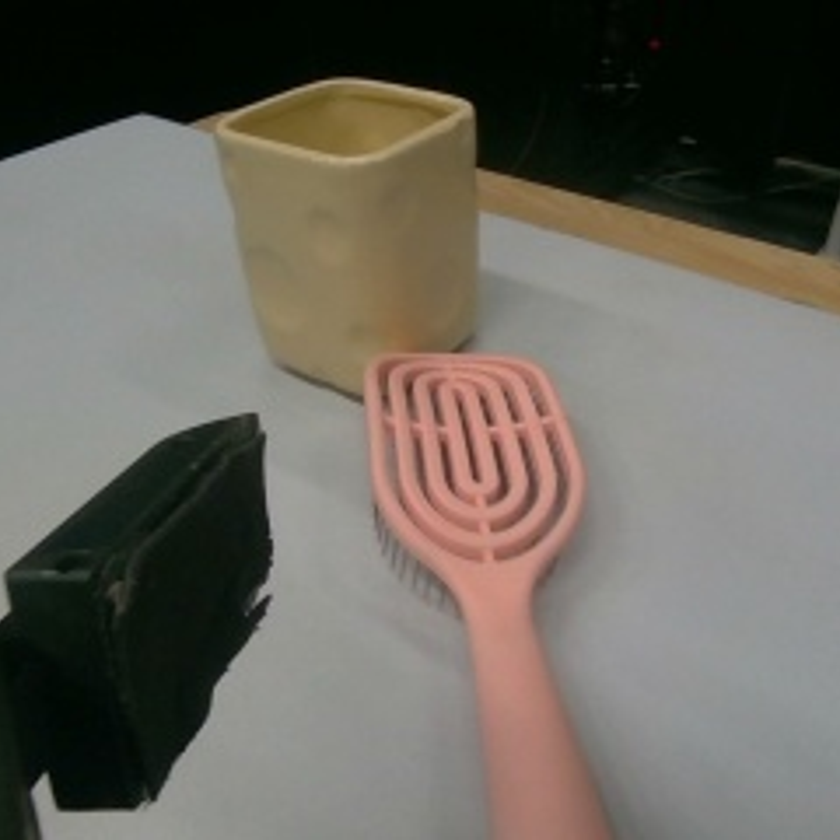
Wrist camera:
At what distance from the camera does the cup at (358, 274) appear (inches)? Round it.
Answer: 11 in.
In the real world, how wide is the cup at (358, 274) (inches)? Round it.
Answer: 4 in.
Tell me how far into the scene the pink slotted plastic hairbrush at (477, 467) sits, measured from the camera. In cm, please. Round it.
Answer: 26 cm.
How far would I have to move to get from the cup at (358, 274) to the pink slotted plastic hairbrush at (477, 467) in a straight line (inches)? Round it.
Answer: 3 in.
